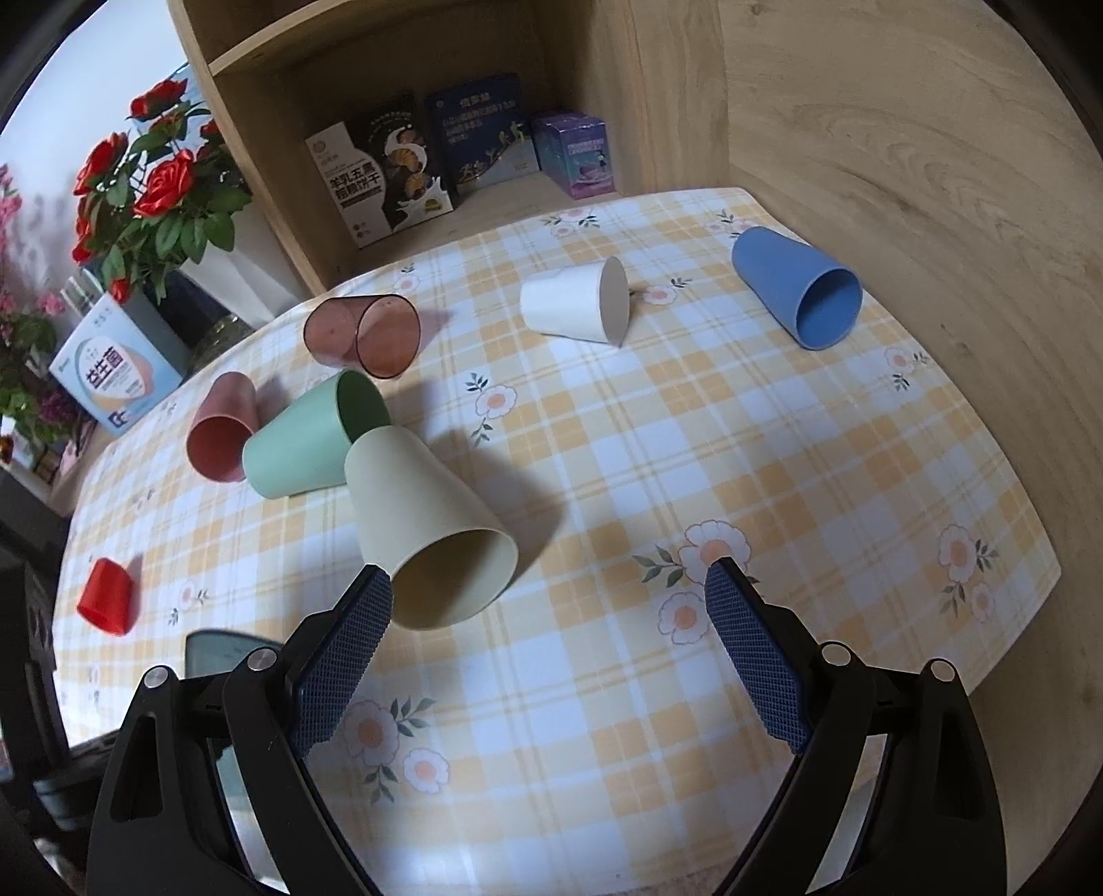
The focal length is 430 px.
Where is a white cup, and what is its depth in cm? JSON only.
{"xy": [584, 300], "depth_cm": 27.3}
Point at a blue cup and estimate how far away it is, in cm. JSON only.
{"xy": [786, 278], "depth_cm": 25.3}
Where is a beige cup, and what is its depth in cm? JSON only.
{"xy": [427, 530], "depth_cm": 17.3}
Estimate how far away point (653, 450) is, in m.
0.26
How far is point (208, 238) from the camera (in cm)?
28.5
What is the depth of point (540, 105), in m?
0.55
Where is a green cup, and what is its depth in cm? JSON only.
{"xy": [296, 455], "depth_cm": 24.7}
